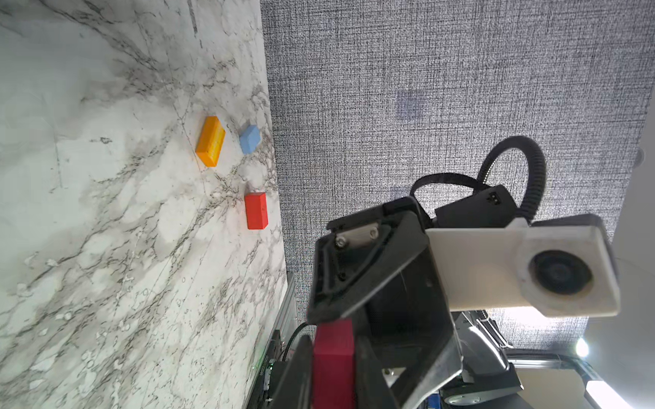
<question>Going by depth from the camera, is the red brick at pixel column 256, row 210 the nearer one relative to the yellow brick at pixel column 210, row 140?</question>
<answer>nope</answer>
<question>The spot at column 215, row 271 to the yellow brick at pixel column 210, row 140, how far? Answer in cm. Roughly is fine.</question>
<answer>17</answer>
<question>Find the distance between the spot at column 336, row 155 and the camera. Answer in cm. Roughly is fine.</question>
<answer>70</answer>
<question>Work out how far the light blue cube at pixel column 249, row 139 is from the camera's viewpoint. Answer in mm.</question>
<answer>454</answer>
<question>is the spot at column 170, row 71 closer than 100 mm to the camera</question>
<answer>nope</answer>
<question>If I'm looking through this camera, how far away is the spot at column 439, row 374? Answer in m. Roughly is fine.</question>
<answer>0.12</answer>
